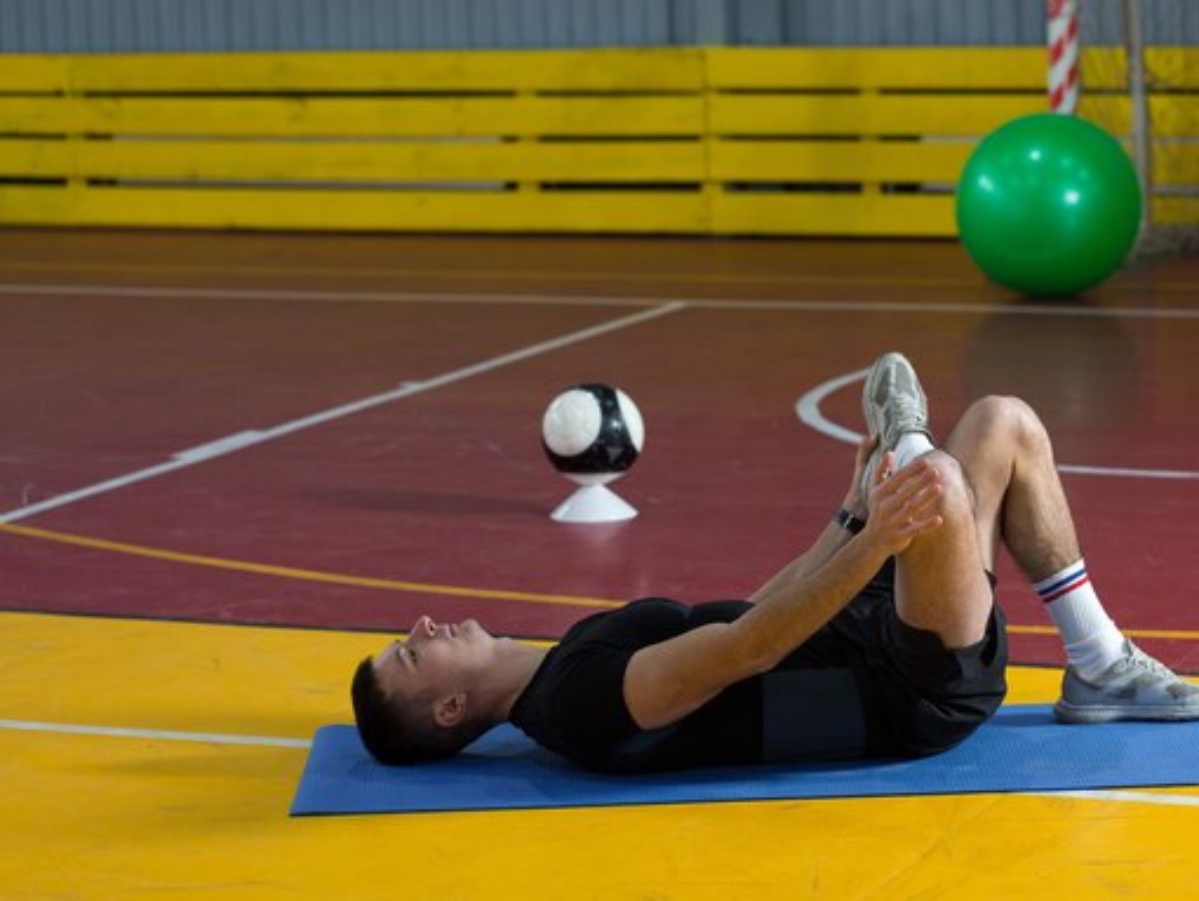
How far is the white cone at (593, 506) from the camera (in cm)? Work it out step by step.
Opposite edges: (550, 514), (637, 514)
Physical size ≈ 30.2 cm
Size in the image = 637 − 550 = 87 px
Focal length ≈ 2420 px
Depth = focal length × physical size ÷ size in the image = 2420 × 30.2 ÷ 87 = 840.0 cm
